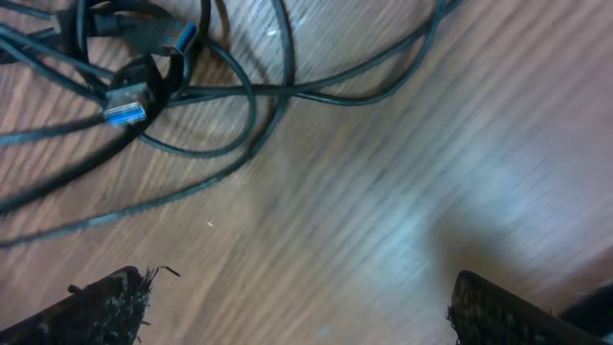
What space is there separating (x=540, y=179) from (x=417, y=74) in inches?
3.85

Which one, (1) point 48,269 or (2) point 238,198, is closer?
(2) point 238,198

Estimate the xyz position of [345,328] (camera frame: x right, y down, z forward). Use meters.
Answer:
(0.031, 0.117, 0.230)

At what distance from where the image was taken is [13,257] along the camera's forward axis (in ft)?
0.749

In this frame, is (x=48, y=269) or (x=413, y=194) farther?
(x=48, y=269)

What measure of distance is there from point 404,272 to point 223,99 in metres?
0.161

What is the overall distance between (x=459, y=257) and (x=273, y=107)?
0.501ft

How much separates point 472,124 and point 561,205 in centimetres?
7.8

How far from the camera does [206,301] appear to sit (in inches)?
9.05

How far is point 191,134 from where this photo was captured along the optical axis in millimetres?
185

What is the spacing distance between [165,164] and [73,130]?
0.059m

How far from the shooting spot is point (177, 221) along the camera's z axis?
8.16 inches

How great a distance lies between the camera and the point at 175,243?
0.214 metres

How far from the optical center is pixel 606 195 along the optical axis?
180 mm

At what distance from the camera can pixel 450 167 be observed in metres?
0.181

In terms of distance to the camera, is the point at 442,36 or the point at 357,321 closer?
the point at 442,36

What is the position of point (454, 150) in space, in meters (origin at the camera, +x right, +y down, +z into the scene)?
(0.086, -0.011, 0.178)

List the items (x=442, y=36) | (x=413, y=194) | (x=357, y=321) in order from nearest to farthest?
1. (x=442, y=36)
2. (x=413, y=194)
3. (x=357, y=321)

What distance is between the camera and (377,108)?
172 millimetres

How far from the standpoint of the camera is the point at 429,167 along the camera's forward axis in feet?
0.596

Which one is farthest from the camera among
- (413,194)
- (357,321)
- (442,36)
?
(357,321)

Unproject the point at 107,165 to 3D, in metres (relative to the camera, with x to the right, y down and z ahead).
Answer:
(-0.125, -0.004, 0.196)

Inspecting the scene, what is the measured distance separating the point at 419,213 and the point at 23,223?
0.271 m
